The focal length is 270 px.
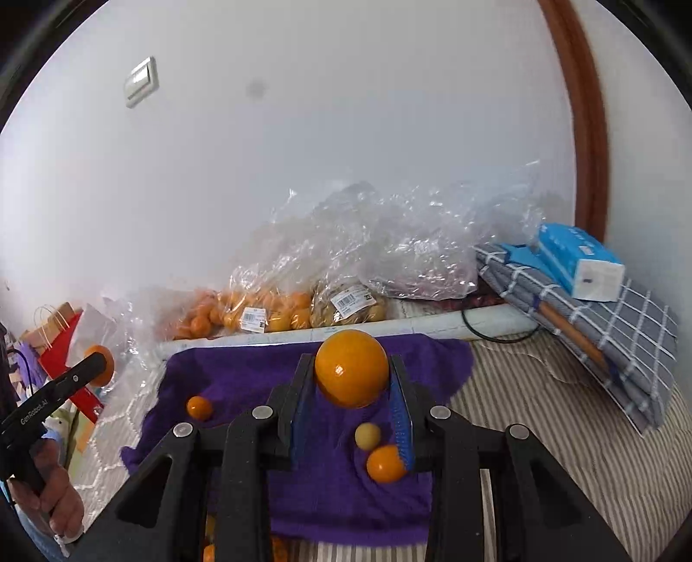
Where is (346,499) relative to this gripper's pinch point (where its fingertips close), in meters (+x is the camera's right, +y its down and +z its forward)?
(-0.005, 0.135, 0.044)

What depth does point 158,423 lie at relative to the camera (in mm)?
238

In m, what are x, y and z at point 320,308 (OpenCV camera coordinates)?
(-0.042, 0.020, 0.370)

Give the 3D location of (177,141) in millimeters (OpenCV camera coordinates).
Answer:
(-308, -270, 342)

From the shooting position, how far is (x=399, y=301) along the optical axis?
15.42 inches

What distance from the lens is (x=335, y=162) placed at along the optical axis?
1.240 ft

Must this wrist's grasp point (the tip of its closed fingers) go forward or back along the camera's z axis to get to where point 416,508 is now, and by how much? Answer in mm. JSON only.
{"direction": "forward", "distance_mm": 22}

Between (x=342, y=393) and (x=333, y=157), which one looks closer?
(x=342, y=393)

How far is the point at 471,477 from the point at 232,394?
32.1cm

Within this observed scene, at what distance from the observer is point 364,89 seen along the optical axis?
1.031ft

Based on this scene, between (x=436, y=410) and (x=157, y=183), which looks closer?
(x=436, y=410)

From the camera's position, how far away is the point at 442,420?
70 mm

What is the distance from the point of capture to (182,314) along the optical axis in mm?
397

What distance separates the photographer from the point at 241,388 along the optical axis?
30.5 cm

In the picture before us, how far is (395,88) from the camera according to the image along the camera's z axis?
31.2 cm

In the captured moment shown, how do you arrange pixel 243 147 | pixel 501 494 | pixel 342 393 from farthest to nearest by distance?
pixel 243 147 → pixel 342 393 → pixel 501 494

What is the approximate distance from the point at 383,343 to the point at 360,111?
1.088 ft

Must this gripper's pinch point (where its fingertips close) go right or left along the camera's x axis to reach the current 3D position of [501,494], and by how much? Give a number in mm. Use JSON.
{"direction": "right", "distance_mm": 39}

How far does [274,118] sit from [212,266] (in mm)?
296

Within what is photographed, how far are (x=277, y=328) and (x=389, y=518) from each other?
285mm

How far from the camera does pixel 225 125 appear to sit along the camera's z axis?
338 mm

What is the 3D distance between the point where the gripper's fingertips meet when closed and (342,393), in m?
0.029

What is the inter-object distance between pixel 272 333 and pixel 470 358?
24.7 cm

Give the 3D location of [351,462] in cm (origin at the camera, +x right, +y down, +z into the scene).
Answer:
(0.1, 15.0, 20.2)

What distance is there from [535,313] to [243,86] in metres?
0.518

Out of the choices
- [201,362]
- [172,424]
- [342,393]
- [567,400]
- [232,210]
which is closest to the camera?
[342,393]

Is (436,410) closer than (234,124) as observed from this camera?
Yes
